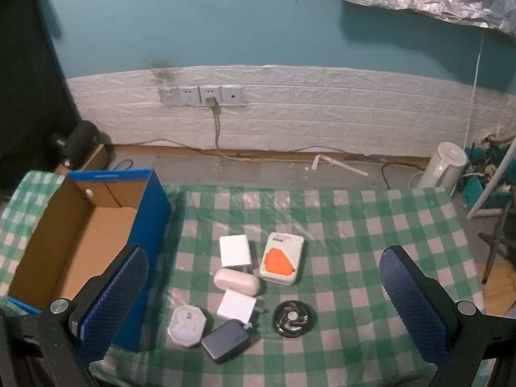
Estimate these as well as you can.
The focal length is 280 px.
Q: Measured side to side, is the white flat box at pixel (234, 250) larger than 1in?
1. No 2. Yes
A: 2. Yes
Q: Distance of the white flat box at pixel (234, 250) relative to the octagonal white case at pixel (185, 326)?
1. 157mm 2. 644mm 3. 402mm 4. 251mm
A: 1. 157mm
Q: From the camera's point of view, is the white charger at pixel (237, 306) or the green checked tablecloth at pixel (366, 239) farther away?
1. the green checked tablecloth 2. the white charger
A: 1. the green checked tablecloth
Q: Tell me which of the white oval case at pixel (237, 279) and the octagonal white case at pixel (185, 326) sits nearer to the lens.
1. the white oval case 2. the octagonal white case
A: 2. the octagonal white case
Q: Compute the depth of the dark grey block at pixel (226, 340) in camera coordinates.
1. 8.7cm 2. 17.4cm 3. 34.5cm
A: 3. 34.5cm
